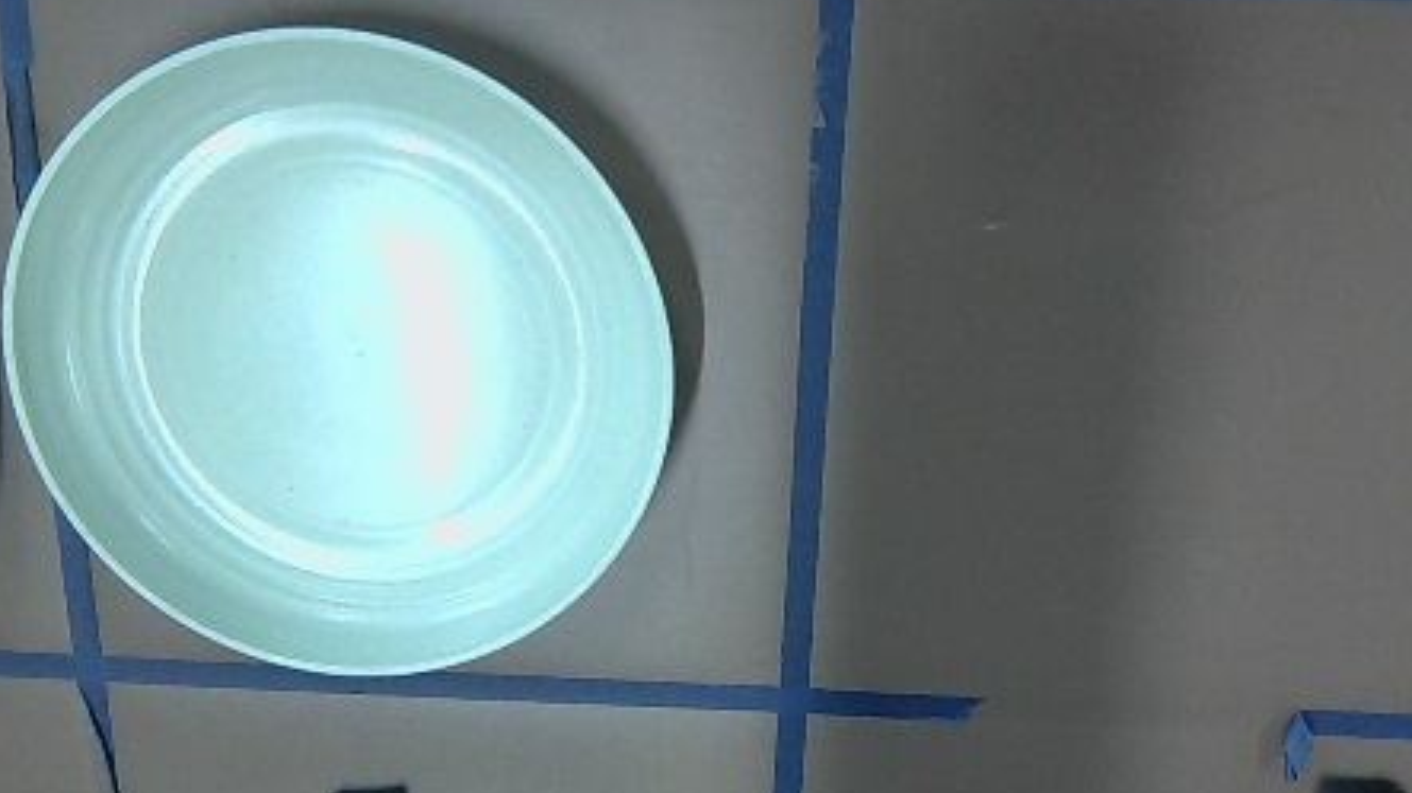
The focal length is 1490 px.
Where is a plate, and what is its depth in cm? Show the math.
Pixel: (339, 332)
Opposite edges: (94, 109), (579, 593)
Apparent size = √((579 − 94)² + (593 − 109)²) = 685 px
Real size ≈ 19.3 cm
Distance from the camera = focal length × real size ÷ apparent size = 1490 × 19.3 ÷ 685 = 42.0 cm
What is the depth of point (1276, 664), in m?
0.487
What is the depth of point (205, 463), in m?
0.463
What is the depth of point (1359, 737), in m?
0.496
